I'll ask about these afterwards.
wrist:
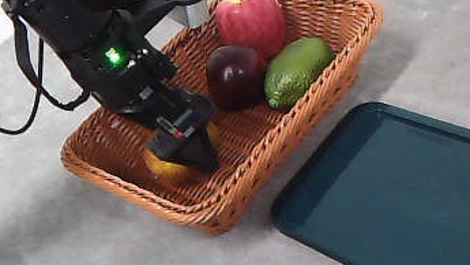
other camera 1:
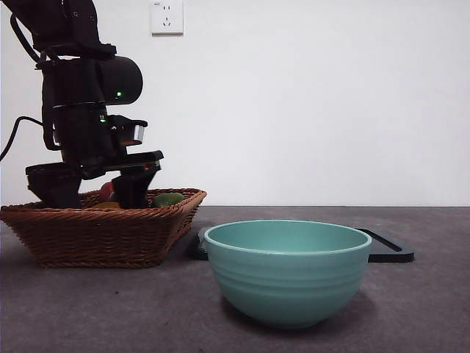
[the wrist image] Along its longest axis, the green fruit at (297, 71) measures 7.5 centimetres.
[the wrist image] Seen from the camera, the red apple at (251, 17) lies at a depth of 59.6 centimetres.
